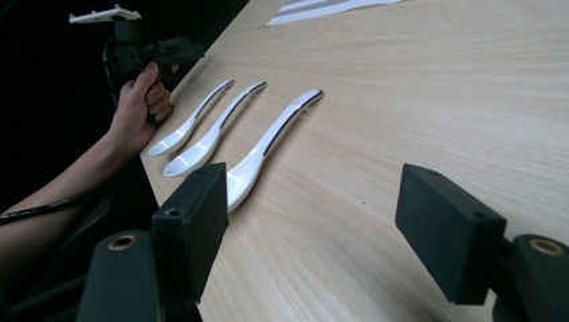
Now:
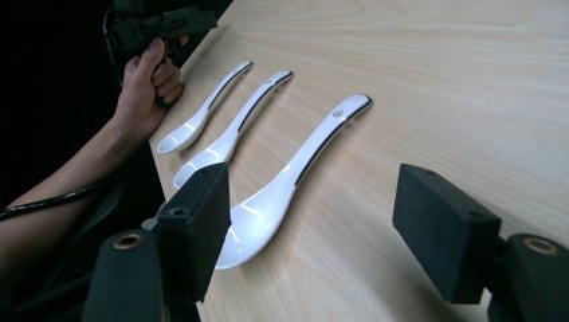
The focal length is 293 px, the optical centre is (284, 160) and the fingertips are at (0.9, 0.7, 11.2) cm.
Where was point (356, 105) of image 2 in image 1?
[309, 96]
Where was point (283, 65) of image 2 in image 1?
[258, 78]
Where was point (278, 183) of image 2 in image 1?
[249, 160]
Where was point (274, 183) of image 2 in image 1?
[246, 160]
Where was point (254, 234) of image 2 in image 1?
[233, 193]
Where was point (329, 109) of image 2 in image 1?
[290, 102]
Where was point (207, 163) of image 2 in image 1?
[195, 157]
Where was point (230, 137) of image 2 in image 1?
[213, 134]
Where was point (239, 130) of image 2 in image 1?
[221, 128]
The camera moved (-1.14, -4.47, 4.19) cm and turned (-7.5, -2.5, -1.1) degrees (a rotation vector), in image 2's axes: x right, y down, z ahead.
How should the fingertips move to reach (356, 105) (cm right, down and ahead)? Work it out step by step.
Same point in image 1: (309, 96)
Lens distortion: small
Corrected for the turn = (309, 96) rotated by (7.5, 2.5, 1.1) degrees = (325, 55)
Disparity in y = 55 − 105 = -50 px
Pixels from centre = 55 − 160 = -105 px
Depth = (focal length × move down − pixels from centre × move ahead) / disparity = (293 × (-4.47) − (-105) × 4.19) / (-50) = (-1309.71 − (-439.95)) / (-50) = -869.76 / (-50) = 17.4 cm
Right of the camera = (x − centre x) × depth / focal length = (356 − 284) × 17.4 / 293 = 4.3 cm
Down from the camera = (y − centre y) × depth / focal length = (105 − 160) × 17.4 / 293 = -3.3 cm
Offset = (right, down, depth) − fingertips = (4.3, -3.3, 17.4) − (0.9, 0.7, 11.2) = (3.4, -4.0, 6.2) cm
Between the fingers? no
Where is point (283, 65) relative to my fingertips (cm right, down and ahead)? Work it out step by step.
Same point in image 1: (258, 78)
Lens distortion: small
Corrected for the turn = (258, 78) rotated by (7.5, 2.5, 1.1) degrees = (272, 35)
Disparity in y = 35 − 65 = -30 px
Pixels from centre = 35 − 160 = -125 px
Depth = (focal length × move down − pixels from centre × move ahead) / disparity = (293 × (-4.47) − (-125) × 4.19) / (-30) = (-1309.71 − (-523.75)) / (-30) = -785.96 / (-30) = 26.2 cm
Right of the camera = (x − centre x) × depth / focal length = (283 − 284) × 26.2 / 293 = -0.1 cm
Down from the camera = (y − centre y) × depth / focal length = (65 − 160) × 26.2 / 293 = -8.5 cm
Offset = (right, down, depth) − fingertips = (-0.1, -8.5, 26.2) − (0.9, 0.7, 11.2) = (-1.0, -9.2, 15.0) cm
Between the fingers? no
